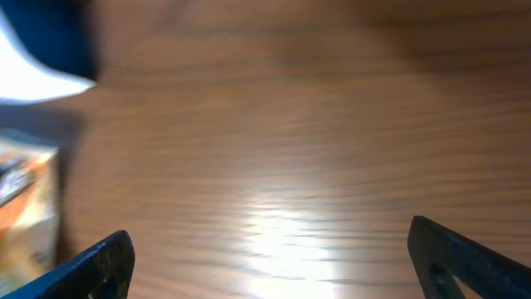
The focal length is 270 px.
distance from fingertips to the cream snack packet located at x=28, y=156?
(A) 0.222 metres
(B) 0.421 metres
A
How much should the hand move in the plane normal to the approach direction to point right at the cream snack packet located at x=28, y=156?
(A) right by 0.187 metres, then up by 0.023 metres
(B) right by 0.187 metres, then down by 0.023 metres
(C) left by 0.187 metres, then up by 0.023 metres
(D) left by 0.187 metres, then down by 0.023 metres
D
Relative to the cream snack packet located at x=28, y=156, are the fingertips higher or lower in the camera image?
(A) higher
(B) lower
B
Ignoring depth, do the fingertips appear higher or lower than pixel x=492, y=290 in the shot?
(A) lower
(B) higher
B
